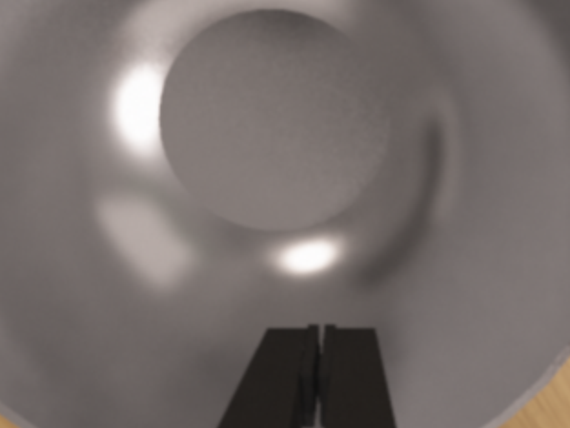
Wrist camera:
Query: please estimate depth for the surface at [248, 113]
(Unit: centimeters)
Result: 24.2 centimetres
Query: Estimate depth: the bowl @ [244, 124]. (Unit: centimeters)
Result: 24.3 centimetres
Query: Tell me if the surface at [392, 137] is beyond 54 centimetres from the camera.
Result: nope
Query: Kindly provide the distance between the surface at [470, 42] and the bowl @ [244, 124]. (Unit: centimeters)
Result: 6.9 centimetres
